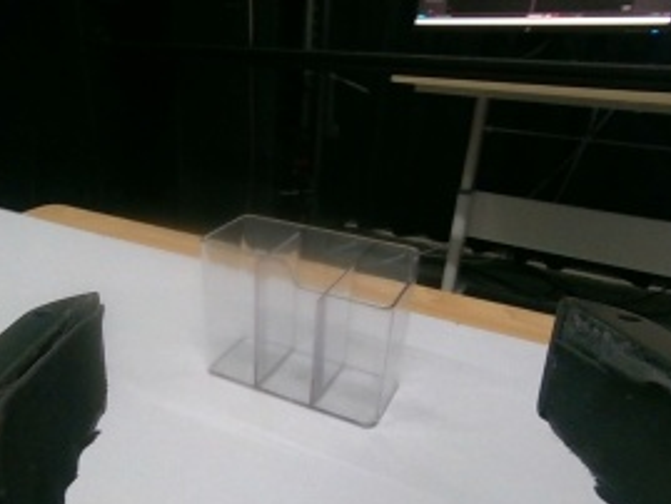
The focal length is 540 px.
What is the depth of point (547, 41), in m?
1.471
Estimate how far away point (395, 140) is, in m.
2.026
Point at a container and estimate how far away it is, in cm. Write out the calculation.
Location: (333, 270)
Edge pixels: (283, 396), (317, 230)
Apparent size = √((317 − 283)² + (396 − 230)²) = 169 px
Real size ≈ 11.3 cm
Depth = focal length × real size / apparent size = 540 × 11.3 / 169 = 36.1 cm
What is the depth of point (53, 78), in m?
1.474
